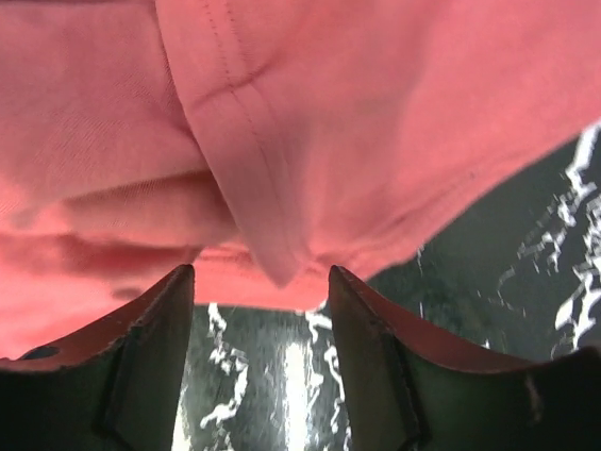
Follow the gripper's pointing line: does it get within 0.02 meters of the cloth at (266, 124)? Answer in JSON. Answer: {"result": false}
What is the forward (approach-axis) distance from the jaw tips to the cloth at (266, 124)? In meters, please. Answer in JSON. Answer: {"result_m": 0.033}
